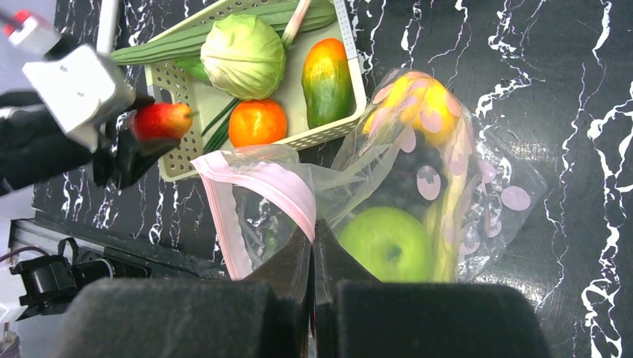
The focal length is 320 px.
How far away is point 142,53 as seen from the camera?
436 mm

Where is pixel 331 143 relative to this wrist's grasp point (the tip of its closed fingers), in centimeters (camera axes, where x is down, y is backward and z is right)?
(-7.1, -28.4, 2.1)

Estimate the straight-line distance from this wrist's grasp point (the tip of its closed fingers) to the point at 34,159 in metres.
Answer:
0.249

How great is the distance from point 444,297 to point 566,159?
15.39 inches

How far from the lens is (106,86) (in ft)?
0.730

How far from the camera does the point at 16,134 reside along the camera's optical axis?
0.810ft

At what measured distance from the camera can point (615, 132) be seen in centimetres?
32.0

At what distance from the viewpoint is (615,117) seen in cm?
32.0

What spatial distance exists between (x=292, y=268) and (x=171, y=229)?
514mm

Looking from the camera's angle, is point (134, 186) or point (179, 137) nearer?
point (179, 137)

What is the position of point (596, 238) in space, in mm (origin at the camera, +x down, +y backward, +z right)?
(56, -322, 282)

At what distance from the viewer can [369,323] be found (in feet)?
0.103

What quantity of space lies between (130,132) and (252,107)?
162 mm

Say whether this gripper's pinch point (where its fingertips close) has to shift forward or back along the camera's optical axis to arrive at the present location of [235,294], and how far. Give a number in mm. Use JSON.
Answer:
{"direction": "back", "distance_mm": 116}

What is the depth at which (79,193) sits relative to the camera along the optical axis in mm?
638

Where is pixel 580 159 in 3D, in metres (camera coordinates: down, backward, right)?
(-0.024, -0.329, 0.271)

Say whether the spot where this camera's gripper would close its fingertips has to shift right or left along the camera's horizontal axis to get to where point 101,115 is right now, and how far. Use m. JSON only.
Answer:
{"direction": "left", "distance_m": 0.161}

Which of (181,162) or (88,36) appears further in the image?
(88,36)

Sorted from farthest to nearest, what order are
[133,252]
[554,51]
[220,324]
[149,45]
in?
1. [133,252]
2. [149,45]
3. [554,51]
4. [220,324]

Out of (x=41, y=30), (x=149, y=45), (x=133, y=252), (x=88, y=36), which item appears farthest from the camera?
(x=88, y=36)

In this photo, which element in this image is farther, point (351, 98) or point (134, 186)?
point (134, 186)

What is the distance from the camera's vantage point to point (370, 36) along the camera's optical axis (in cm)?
42.0

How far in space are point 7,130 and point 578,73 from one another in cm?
52.1

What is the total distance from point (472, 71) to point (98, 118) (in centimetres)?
37.7

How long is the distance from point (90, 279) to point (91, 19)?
507 millimetres

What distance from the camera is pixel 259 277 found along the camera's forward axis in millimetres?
82

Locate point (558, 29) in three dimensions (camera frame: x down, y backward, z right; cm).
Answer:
(-16.3, -34.1, 25.8)
